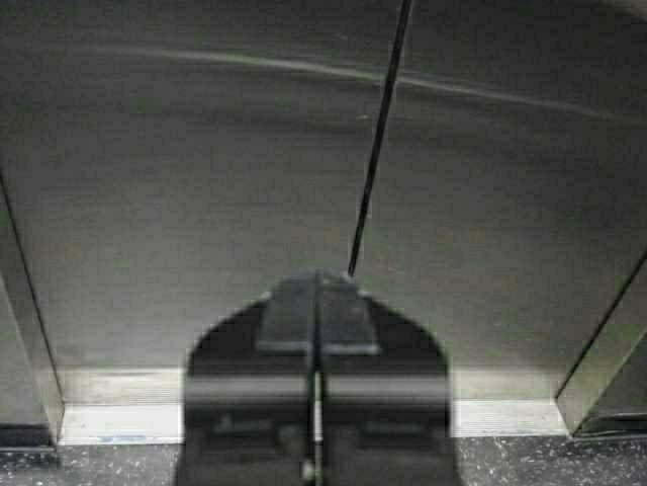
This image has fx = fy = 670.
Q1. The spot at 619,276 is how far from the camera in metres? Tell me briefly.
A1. 1.199 m from the camera.

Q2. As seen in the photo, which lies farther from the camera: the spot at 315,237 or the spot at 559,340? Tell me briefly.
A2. Looks like the spot at 559,340.

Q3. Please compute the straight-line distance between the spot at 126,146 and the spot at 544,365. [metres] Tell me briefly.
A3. 0.920 m or so.

